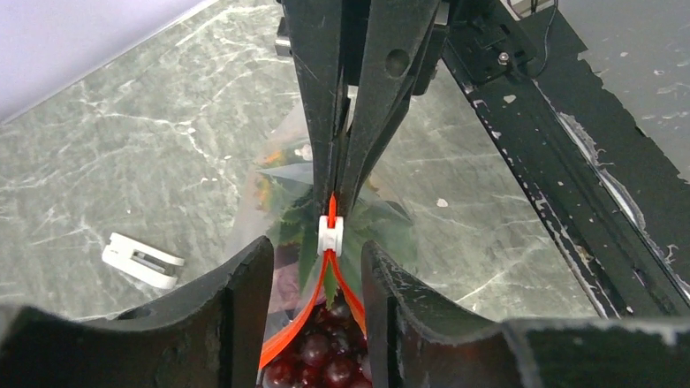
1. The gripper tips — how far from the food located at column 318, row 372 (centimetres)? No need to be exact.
The gap from the gripper tips to the food located at column 318, row 372 is around 18 cm.
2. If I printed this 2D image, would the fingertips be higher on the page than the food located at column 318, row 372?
Yes.
